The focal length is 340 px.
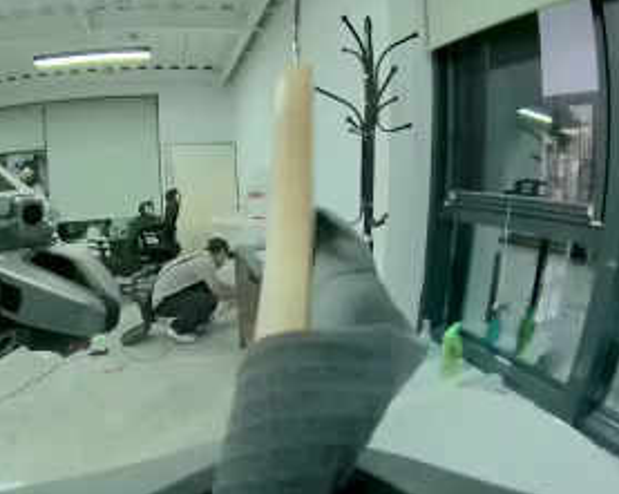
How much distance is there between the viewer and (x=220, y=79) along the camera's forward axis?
4508 millimetres

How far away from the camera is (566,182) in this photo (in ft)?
3.07

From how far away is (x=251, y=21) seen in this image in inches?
110.03

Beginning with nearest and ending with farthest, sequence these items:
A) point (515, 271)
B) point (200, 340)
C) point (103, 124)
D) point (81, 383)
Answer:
point (515, 271) → point (81, 383) → point (200, 340) → point (103, 124)

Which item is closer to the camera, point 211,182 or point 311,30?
point 311,30

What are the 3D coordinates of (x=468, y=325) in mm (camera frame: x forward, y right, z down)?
(1592, 797, 384)

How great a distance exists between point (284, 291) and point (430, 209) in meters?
1.50

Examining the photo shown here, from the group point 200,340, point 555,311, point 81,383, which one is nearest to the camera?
point 555,311

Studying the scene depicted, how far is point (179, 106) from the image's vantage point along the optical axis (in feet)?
14.40

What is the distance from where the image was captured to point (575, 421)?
0.84 metres

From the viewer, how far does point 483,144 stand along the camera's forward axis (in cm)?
127.2

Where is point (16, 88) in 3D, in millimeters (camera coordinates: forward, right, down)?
(3515, -4000, -2275)

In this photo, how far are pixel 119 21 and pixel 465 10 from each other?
2981 millimetres

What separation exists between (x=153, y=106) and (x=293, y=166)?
5.17 meters

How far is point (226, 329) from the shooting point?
8.655 feet

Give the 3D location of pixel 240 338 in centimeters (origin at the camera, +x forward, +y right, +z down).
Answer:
(230.7, -48.9, 65.1)

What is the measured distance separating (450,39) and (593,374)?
4.199ft

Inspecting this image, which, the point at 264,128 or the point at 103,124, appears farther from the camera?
the point at 103,124

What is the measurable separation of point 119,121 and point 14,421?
411.6 cm

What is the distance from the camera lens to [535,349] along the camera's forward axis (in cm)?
130.2

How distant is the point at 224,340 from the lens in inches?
96.30

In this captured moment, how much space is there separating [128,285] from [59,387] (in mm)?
1848

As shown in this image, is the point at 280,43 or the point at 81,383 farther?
the point at 280,43
